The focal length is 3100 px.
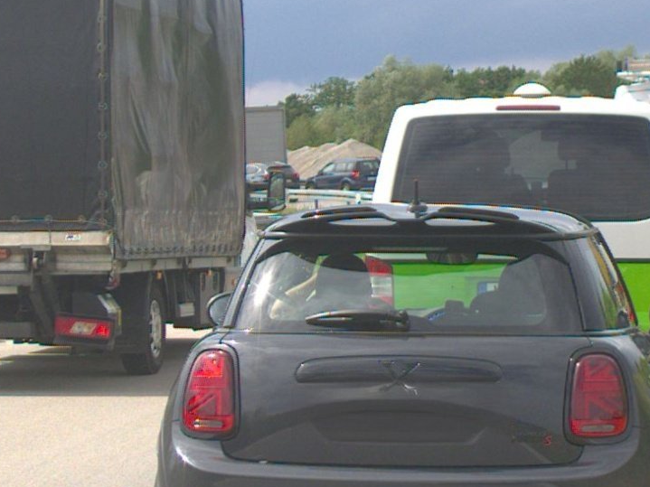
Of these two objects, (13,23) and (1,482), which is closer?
(1,482)

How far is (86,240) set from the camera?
20.9 meters

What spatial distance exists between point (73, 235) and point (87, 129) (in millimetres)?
739

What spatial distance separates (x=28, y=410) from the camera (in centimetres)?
1999

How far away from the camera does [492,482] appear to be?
990 cm

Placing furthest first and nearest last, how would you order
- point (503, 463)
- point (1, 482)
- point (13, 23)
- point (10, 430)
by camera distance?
point (13, 23) > point (10, 430) > point (1, 482) > point (503, 463)

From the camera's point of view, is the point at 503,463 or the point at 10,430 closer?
the point at 503,463

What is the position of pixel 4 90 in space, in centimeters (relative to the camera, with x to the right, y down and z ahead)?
(-217, -103, 2099)

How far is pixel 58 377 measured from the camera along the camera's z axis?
76.8 ft

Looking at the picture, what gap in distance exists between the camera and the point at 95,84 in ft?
68.6

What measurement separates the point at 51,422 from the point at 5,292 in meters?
2.09

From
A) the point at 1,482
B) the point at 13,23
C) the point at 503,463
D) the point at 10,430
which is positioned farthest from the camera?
the point at 13,23

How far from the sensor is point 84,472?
15.9 metres

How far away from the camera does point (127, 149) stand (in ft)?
68.8

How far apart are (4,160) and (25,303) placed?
174 cm

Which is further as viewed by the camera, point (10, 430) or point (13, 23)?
point (13, 23)

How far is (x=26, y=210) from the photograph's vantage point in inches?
824

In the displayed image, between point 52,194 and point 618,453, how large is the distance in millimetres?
11400

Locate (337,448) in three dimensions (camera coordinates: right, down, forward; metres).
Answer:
(0.04, 0.65, 9.95)

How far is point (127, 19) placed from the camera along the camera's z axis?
20922mm

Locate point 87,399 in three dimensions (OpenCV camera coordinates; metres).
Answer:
(-1.60, 1.04, 20.80)

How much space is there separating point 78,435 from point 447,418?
334 inches

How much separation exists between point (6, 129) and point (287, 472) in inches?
447
